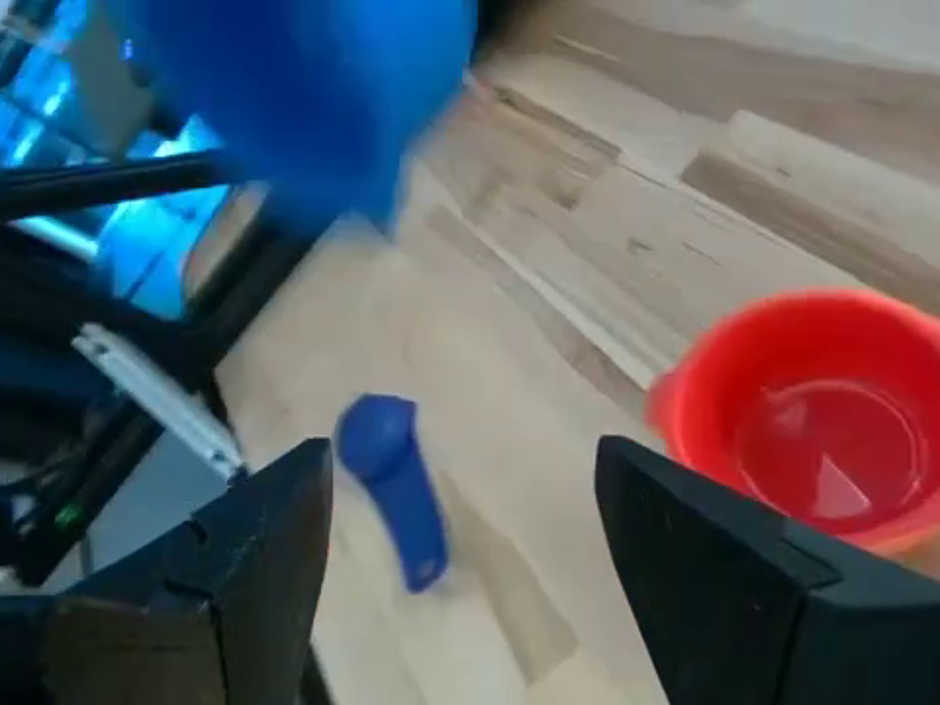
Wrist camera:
(1) Suppose the image were accidentally flipped horizontally. Would the light blue cup near (318, 79) then show up to the left or right of the red cup near (837, 402)?
Solution: Right
(2) A helper must lay a rope straight from the camera to one object. Which requires the shortest rope, the red cup near (837, 402) or the light blue cup near (318, 79)?
Solution: The light blue cup
(3) Does the red cup near (837, 402) fall short of being as close to the camera as the light blue cup near (318, 79)?
Solution: Yes
(4) If the gripper drifted off the light blue cup near (318, 79) and ended up over the red cup near (837, 402), which way did it drift, left or right?
Solution: Right
